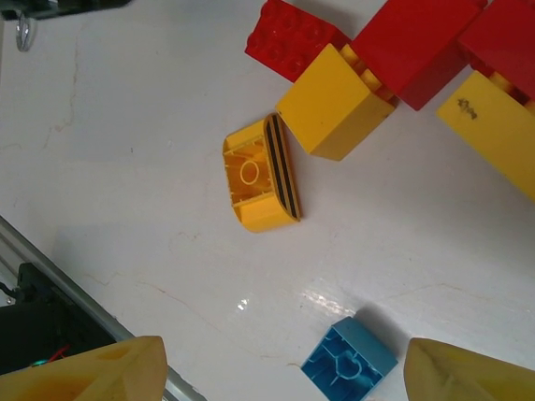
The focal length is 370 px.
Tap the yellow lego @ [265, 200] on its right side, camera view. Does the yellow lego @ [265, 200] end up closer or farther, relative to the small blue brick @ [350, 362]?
Farther
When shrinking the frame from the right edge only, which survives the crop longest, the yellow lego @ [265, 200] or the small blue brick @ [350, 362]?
The yellow lego
